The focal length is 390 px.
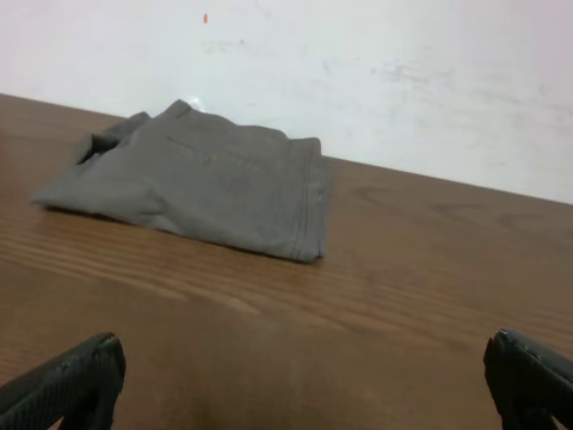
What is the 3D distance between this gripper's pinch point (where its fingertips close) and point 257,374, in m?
0.20

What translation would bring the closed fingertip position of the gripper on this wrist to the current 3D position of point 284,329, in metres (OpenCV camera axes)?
(-0.005, 0.059, 0.221)

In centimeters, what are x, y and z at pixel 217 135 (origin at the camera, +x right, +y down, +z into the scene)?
(-9.3, -10.8, 53.3)

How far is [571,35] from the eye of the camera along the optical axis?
483mm

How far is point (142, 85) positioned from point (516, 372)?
2.073ft

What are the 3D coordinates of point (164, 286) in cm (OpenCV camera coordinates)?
(-10.5, 6.1, 34.0)

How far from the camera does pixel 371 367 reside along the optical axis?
11.61 inches

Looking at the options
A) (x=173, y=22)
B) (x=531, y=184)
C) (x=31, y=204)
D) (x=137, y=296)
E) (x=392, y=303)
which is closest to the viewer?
(x=137, y=296)

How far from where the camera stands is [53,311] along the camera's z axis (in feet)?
0.99

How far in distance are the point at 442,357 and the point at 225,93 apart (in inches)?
18.32

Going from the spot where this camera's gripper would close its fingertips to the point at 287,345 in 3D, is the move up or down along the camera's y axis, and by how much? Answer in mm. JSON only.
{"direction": "down", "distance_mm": 68}

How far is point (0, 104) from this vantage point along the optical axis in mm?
619

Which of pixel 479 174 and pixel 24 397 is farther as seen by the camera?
pixel 479 174

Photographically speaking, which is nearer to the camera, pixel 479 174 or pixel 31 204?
pixel 31 204

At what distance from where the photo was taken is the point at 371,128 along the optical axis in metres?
0.59

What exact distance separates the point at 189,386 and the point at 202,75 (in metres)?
0.46

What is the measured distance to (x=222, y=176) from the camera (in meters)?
0.47

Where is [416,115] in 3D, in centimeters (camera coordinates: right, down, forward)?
(19.3, -14.8, 56.7)

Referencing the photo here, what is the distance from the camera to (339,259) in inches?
15.89

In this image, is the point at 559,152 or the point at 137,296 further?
the point at 559,152

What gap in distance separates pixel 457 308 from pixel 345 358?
13.6 centimetres

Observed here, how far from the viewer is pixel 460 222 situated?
19.88 inches

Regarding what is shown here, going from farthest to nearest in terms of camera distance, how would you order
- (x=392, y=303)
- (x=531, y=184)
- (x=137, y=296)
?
(x=531, y=184), (x=392, y=303), (x=137, y=296)

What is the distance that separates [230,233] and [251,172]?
0.12 metres

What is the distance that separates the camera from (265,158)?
0.52 m

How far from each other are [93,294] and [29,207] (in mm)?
157

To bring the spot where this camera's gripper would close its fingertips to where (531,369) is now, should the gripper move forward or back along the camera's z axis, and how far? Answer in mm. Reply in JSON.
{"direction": "back", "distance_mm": 20}
